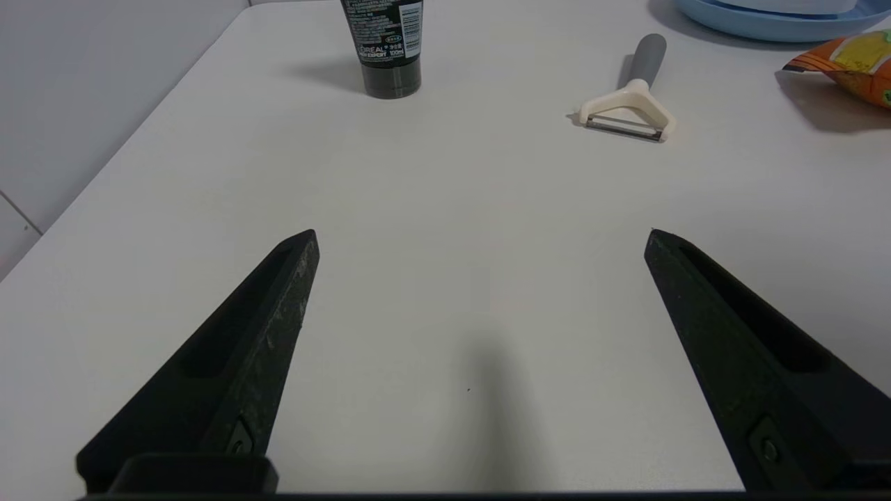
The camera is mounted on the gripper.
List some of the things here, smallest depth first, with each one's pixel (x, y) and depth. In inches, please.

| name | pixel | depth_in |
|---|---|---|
| orange snack bag | [861, 64] | 11.9 |
| black tube | [385, 34] | 12.4 |
| white and gray peeler | [649, 56] | 13.7 |
| blue plate | [731, 19] | 15.6 |

